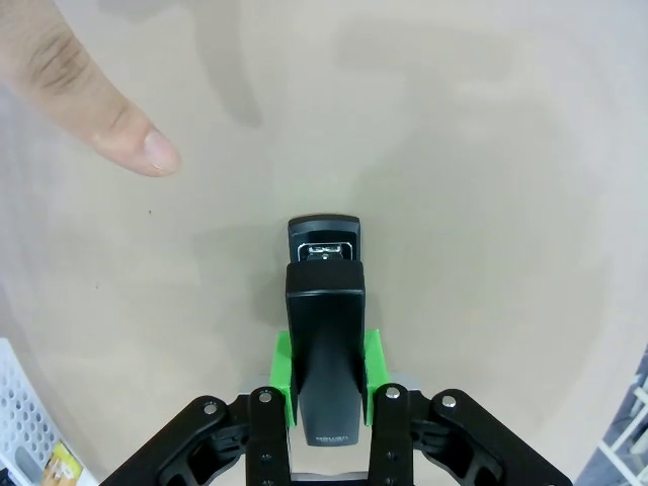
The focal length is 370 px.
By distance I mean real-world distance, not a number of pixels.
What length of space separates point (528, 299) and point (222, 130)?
0.180 m

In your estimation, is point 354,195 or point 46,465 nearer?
point 354,195

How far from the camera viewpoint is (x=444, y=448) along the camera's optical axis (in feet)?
0.310

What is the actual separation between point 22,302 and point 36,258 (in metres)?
0.044

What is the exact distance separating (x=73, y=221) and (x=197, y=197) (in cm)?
7.8

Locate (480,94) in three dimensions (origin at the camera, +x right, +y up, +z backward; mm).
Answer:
(69, 69, -145)

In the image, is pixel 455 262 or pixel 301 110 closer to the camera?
pixel 301 110

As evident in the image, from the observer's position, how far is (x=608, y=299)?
7.27 inches

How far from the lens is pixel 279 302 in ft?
0.600

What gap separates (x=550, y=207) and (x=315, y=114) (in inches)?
4.94

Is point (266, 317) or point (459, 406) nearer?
point (459, 406)

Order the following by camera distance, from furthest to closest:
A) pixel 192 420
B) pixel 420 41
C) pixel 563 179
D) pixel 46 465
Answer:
1. pixel 46 465
2. pixel 563 179
3. pixel 420 41
4. pixel 192 420

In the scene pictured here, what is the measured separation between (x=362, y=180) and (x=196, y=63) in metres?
0.091

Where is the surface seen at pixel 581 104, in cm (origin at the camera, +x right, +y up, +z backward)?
(12.9, 7.3, -14.4)

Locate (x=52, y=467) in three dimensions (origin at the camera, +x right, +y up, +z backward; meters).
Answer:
(-0.225, -0.179, -0.200)

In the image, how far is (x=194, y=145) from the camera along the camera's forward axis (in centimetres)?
15.4

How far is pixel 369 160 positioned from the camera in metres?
0.157

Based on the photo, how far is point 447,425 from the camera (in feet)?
0.303

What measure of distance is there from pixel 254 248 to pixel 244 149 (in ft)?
0.154

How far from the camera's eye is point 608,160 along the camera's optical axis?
0.504ft

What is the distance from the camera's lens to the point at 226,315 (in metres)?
0.186

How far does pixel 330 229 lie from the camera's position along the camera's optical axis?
16.1 centimetres

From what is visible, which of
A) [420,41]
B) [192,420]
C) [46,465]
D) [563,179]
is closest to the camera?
[192,420]
